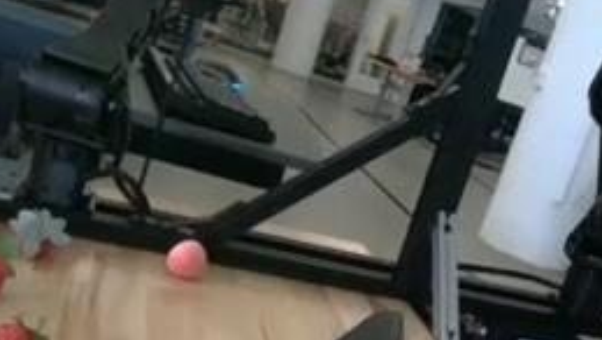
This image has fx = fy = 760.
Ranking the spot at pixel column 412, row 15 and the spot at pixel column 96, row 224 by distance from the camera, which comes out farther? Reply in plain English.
Comparing the spot at pixel column 412, row 15 with the spot at pixel column 96, row 224, the object at greater depth is the spot at pixel column 412, row 15.
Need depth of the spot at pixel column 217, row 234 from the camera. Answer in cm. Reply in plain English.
The spot at pixel column 217, row 234 has a depth from the camera of 77.2 centimetres.
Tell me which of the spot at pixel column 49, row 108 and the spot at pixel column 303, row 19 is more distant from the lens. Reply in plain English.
Of the spot at pixel column 49, row 108 and the spot at pixel column 303, row 19, the one sitting further away is the spot at pixel column 303, row 19.
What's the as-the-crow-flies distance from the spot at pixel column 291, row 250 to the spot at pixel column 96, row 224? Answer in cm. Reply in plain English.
The distance separating the spot at pixel column 291, row 250 and the spot at pixel column 96, row 224 is roughly 19.8 centimetres.
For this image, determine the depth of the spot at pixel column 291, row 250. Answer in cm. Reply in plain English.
The camera depth at the spot at pixel column 291, row 250 is 82.0 centimetres.
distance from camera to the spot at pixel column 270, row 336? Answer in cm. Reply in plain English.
The image puts the spot at pixel column 270, row 336 at a depth of 63.6 centimetres.
